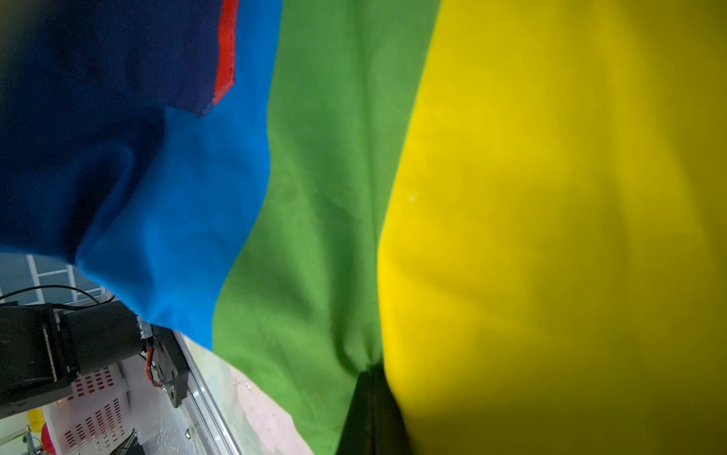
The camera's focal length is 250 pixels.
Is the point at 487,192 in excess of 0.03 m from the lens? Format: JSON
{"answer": true}
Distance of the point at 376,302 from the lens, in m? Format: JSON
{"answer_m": 0.09}
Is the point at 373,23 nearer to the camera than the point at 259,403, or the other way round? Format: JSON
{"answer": "point at 373,23"}
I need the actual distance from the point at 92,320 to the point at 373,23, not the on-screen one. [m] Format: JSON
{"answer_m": 0.35}
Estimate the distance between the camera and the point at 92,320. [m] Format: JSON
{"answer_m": 0.25}
